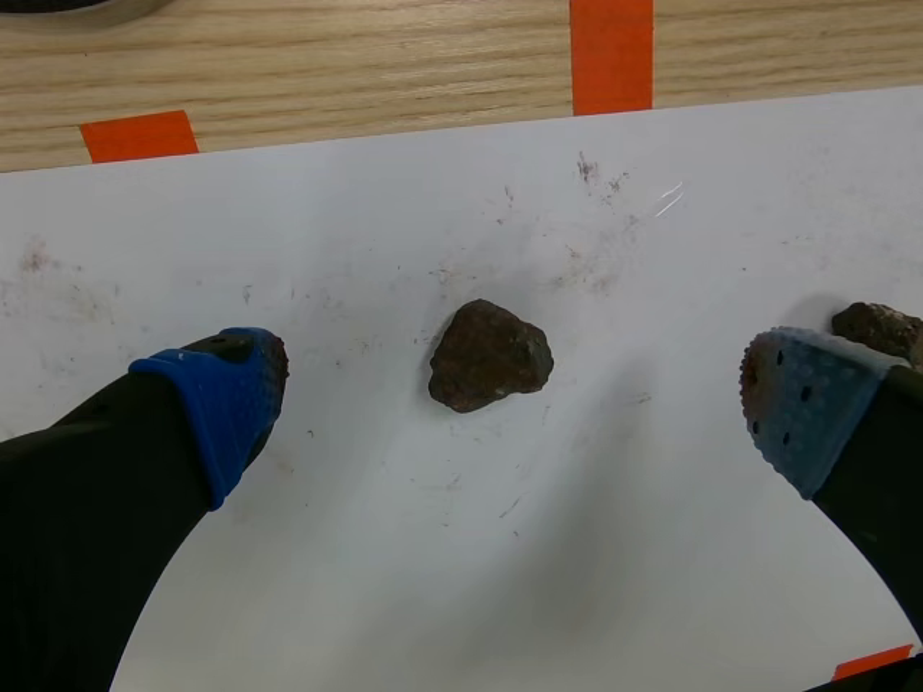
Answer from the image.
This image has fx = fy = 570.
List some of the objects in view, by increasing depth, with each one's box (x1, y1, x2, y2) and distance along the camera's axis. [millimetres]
1. orange tape: [81, 111, 199, 163], 112 mm
2. brown rock: [428, 300, 554, 412], 125 mm
3. orange tape: [570, 0, 653, 115], 127 mm
4. brown rock: [832, 303, 923, 369], 149 mm
5. white paper sheet: [0, 89, 923, 692], 168 mm
6. orange tape: [832, 644, 913, 680], 215 mm

